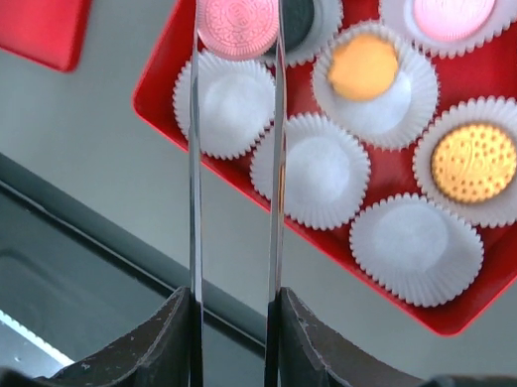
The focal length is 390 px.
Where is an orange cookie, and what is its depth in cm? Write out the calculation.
Location: (474, 161)
Edges: (474, 124), (474, 202)
Apparent size = 202 - 124 = 78 px
Physical size ≈ 4.8 cm
Distance from the camera = focal length × physical size / apparent size = 390 × 4.8 / 78 = 24.0 cm
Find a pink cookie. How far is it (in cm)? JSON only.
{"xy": [448, 20], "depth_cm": 23.2}
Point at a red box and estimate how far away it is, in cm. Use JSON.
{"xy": [487, 71], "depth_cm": 23.7}
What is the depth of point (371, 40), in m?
0.234
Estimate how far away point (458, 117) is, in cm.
23.2
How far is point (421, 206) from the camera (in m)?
0.247
